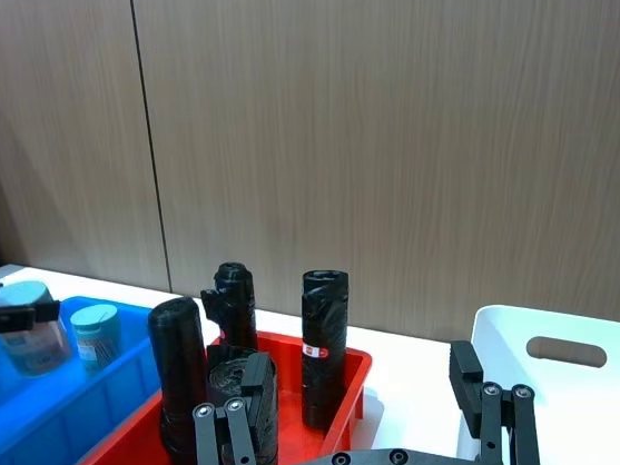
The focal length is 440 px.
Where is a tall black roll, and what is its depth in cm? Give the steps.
Location: (324, 299)
Endpoints: (325, 270), (325, 428)
Size in the image = 428 − 270 = 158 px
Real size ≈ 16.2 cm
Depth = focal length × real size ÷ size in the image = 440 × 16.2 ÷ 158 = 45.1 cm
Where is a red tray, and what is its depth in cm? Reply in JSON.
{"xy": [128, 458], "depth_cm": 36.2}
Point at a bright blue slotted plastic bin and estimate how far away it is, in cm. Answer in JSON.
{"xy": [55, 414], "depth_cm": 37.7}
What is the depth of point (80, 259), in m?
0.787
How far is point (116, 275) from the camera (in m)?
0.771
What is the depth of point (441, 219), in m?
0.565
